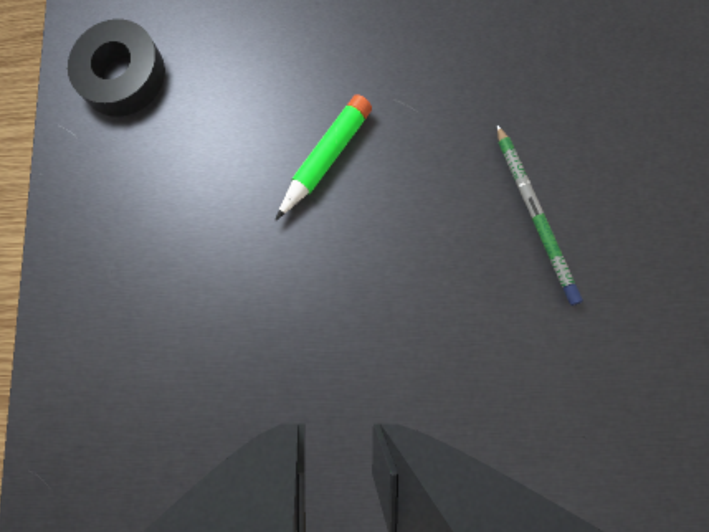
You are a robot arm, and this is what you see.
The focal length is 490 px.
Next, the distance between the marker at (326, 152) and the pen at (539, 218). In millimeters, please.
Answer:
148
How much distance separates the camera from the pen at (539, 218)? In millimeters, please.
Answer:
342
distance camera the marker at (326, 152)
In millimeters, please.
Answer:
348
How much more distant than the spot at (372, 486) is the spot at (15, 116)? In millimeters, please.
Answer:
959
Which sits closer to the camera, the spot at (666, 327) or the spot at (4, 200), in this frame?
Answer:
spot at (666, 327)
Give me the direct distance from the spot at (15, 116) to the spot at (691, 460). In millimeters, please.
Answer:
1556
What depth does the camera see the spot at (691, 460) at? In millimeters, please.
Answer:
311
